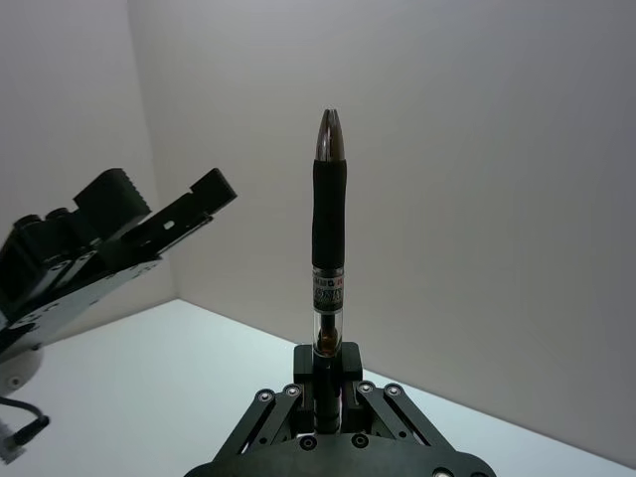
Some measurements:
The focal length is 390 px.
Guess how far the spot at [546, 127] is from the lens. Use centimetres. 35.4cm
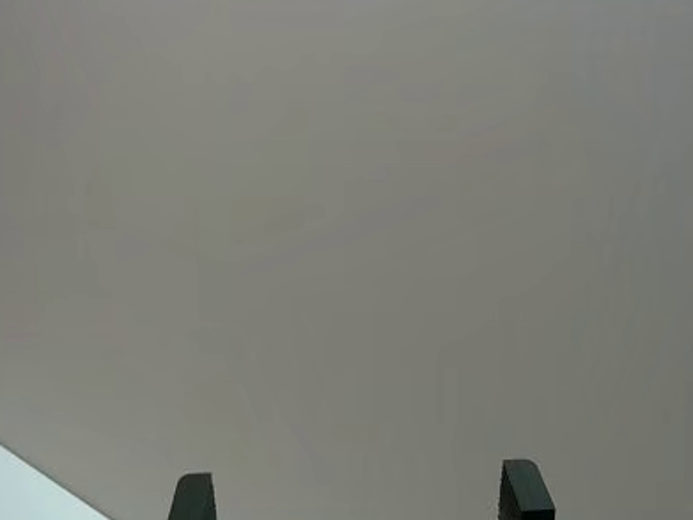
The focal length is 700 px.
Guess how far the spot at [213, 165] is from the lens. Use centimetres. 45.1cm
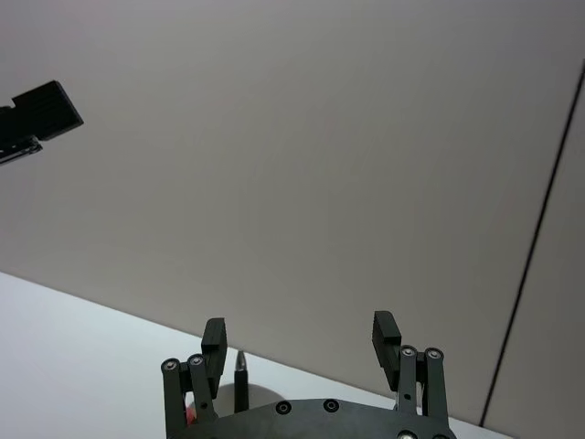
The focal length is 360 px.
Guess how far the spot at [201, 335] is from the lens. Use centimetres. 54.5cm
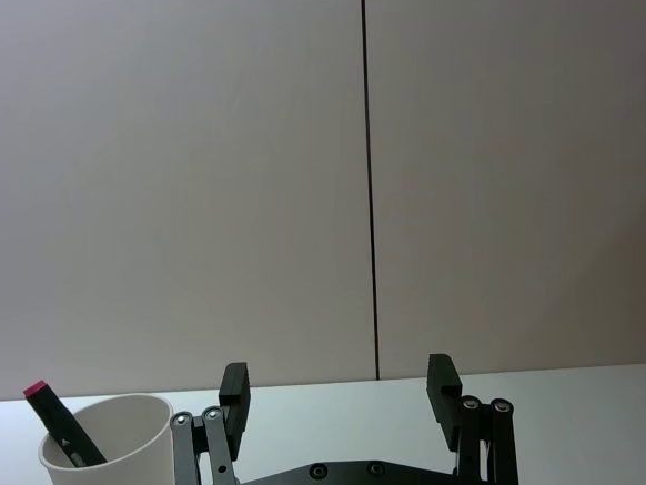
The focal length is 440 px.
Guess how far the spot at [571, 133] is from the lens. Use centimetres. 47.5cm
